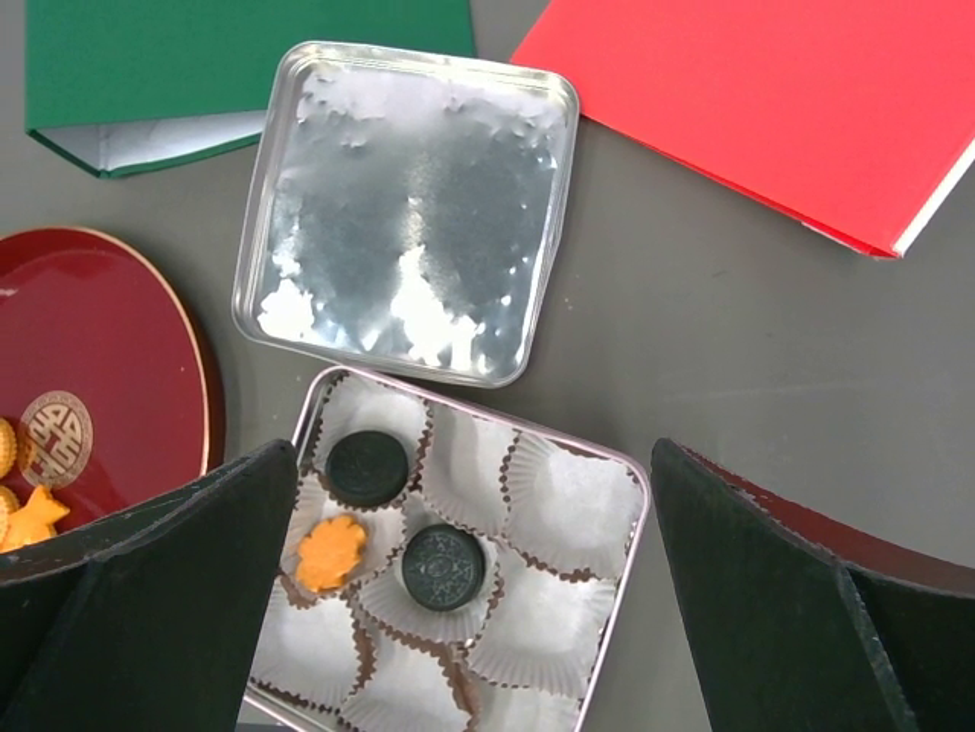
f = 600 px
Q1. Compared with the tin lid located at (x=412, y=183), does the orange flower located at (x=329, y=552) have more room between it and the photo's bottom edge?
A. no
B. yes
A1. A

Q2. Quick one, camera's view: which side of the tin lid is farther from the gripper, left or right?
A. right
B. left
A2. B

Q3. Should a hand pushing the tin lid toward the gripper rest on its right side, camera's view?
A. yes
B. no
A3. B

